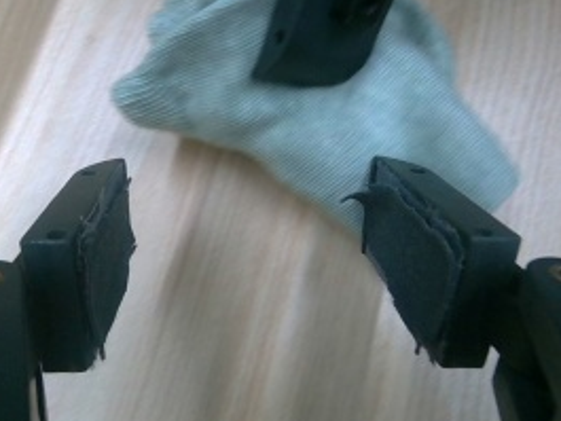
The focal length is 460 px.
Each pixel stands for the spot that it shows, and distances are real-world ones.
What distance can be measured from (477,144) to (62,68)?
11.4cm

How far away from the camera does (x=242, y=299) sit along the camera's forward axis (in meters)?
0.116

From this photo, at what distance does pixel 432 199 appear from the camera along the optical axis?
8.0cm

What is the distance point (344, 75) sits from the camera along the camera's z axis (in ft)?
0.315

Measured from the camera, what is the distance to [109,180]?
89mm

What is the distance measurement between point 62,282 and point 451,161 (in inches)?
3.05

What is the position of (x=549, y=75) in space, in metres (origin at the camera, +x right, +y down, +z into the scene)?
(0.071, -0.036, 0.132)

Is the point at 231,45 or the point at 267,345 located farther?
the point at 267,345

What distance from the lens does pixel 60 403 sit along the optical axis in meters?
0.109

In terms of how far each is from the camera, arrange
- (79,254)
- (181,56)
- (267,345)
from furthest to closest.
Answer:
(267,345), (181,56), (79,254)

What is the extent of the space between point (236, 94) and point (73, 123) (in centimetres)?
6.1

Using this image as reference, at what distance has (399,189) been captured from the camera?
8.7cm

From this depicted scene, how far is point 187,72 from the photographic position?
91 mm

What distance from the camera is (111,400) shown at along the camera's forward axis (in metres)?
0.110

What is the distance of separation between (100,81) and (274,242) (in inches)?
2.75

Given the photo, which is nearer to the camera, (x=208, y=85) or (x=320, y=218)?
(x=208, y=85)

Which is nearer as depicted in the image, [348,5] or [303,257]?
[348,5]

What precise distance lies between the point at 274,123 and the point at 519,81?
3.01 inches

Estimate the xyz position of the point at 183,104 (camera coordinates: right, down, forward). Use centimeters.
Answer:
(-2.0, -2.2, 9.3)

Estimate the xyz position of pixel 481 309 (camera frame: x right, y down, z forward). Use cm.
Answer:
(3.0, 1.5, 7.4)

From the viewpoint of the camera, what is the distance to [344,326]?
11.5 centimetres

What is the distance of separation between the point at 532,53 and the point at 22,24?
0.150 meters

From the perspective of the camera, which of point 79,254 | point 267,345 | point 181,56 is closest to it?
point 79,254
